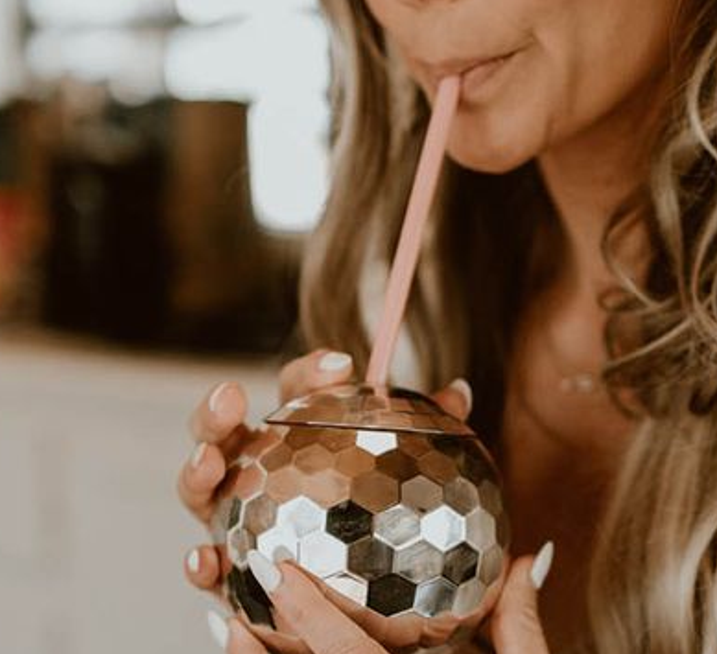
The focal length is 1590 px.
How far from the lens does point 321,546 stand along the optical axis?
0.77 meters

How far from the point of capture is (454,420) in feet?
2.78

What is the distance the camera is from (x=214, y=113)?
85.2 inches

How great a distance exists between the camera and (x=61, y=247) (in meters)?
2.32

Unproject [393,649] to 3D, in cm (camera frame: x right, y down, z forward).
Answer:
(2, 16, 80)

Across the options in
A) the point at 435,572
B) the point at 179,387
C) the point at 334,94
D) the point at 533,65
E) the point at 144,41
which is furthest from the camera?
the point at 144,41

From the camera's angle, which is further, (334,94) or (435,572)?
(334,94)

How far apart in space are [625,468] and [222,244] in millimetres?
1194

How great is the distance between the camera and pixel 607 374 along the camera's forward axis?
108cm

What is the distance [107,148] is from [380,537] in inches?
61.5

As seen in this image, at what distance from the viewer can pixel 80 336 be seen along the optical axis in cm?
233

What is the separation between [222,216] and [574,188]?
3.52 ft

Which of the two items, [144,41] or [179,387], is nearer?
[179,387]

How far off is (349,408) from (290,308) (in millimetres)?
1343

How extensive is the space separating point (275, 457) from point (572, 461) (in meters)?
0.42

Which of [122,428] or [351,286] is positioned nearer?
[351,286]

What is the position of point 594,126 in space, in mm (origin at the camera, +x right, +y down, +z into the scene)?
(165, -140, 1108)

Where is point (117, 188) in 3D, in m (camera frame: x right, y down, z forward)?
(-0.34, -0.19, 2.23)

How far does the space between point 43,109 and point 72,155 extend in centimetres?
19

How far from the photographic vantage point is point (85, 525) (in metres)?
2.13

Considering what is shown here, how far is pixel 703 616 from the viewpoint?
39.7 inches

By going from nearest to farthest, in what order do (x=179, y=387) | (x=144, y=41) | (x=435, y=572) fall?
(x=435, y=572)
(x=179, y=387)
(x=144, y=41)

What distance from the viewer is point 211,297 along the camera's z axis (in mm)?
2177
